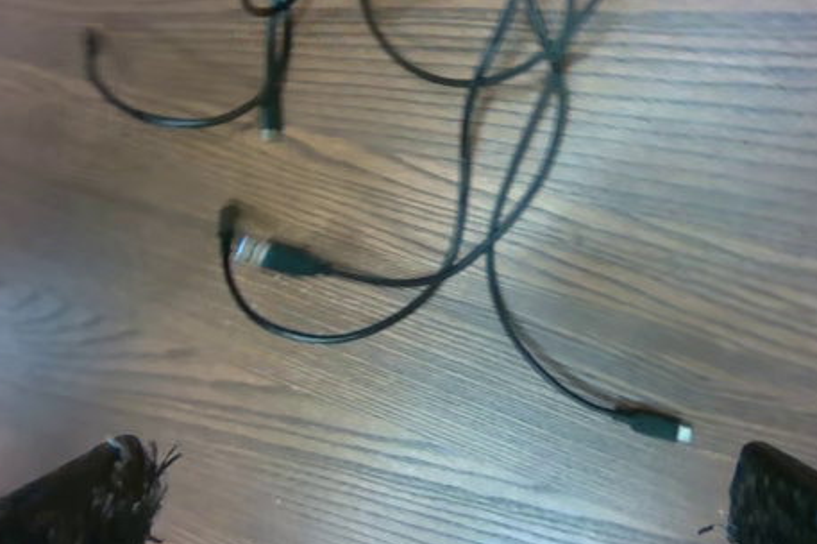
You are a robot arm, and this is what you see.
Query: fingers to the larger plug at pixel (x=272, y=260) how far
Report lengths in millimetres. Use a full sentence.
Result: The separation between the fingertips and the larger plug at pixel (x=272, y=260) measures 302 mm.
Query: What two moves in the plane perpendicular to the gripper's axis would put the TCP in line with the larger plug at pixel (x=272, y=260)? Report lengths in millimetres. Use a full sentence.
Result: Aligning the claw with the larger plug at pixel (x=272, y=260) in the end effector's frame takes 117 mm left and 85 mm down.
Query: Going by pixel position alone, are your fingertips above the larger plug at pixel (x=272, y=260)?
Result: No.
